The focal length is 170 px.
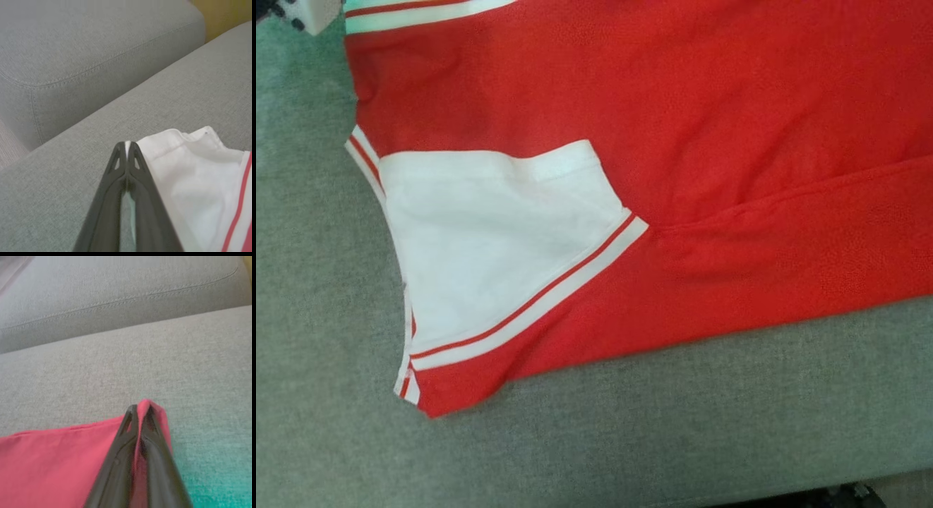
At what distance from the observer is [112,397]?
0.424 feet

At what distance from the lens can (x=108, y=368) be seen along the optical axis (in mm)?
153

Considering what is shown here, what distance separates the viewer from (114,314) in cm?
30.7

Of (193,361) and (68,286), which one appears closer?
(193,361)

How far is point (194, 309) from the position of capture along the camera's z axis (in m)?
0.284

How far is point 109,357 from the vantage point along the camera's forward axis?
16.5 cm

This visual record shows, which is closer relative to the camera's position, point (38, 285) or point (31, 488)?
point (31, 488)

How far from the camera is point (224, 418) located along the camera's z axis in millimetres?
98

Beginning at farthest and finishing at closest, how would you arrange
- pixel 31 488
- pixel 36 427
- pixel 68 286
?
1. pixel 68 286
2. pixel 36 427
3. pixel 31 488

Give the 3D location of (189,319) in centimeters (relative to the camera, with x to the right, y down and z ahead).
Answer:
(6.7, -6.5, 18.1)

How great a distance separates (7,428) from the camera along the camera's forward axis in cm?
13.5

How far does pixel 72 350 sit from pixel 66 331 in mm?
165

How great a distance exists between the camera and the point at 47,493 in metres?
0.091

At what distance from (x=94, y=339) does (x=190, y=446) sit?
15.3cm

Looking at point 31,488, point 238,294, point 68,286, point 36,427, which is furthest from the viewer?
point 68,286

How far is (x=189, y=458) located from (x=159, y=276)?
0.958 feet

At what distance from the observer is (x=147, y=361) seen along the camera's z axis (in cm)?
14.7

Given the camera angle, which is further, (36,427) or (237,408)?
(36,427)

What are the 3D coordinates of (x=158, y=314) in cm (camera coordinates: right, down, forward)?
(5.4, -11.3, 29.5)

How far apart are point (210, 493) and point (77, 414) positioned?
0.315ft

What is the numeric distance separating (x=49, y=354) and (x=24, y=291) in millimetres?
270

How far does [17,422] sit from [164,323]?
0.542ft

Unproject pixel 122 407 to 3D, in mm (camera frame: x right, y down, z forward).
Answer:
(-2, 18, 121)
